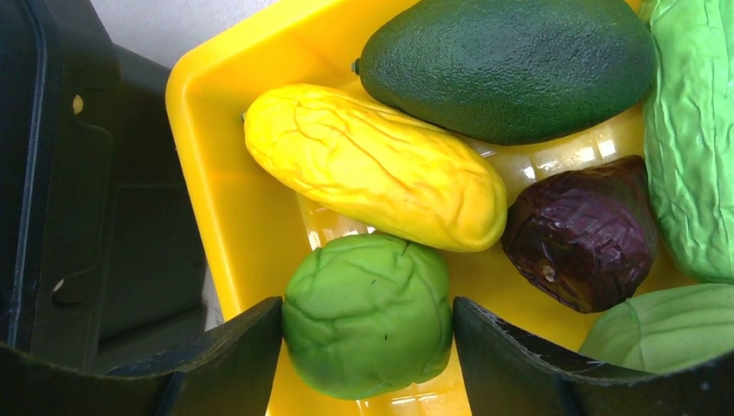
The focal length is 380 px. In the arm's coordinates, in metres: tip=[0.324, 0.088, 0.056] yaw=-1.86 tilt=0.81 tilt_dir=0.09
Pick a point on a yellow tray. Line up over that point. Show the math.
Yellow tray: at (216, 199)
Where the gripper would land: (367, 305)
Error right in the image ≈ -0.058 m
Error up in the image ≈ 0.042 m
Image right, in the arm's axes = (cos(yaw), sin(yaw)) = (cos(-1.86), sin(-1.86)) = (-0.285, -0.958)
Image up, in the arm's axes = (-sin(yaw), cos(yaw)) = (0.958, -0.285)
Move = error right × image right + error up × image up = -0.058 × (-0.285, -0.958) + 0.042 × (0.958, -0.285) = (0.057, 0.044) m
Target = tip + move = (0.324, 0.088) + (0.057, 0.044) = (0.381, 0.132) m
Length of the move = √(0.057² + 0.044²) = 0.072 m
Lined up already (within 0.02 m)? 0.072 ≥ 0.02, so no
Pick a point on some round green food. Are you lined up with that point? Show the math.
Round green food: at (368, 312)
Where the gripper would land: (367, 305)
Error right in the image ≈ 0.008 m
Error up in the image ≈ 0.004 m
Image right, in the arm's axes = (cos(yaw), sin(yaw)) = (cos(-1.86), sin(-1.86)) = (-0.285, -0.958)
Image up, in the arm's axes = (-sin(yaw), cos(yaw)) = (0.958, -0.285)
Move = error right × image right + error up × image up = 0.008 × (-0.285, -0.958) + 0.004 × (0.958, -0.285) = (0.002, -0.009) m
Target = tip + move = (0.324, 0.088) + (0.002, -0.009) = (0.326, 0.079) m
Length of the move = √(0.002² + (-0.009)²) = 0.009 m
Lined up (within 0.02 m)? 0.009 < 0.02, so yes
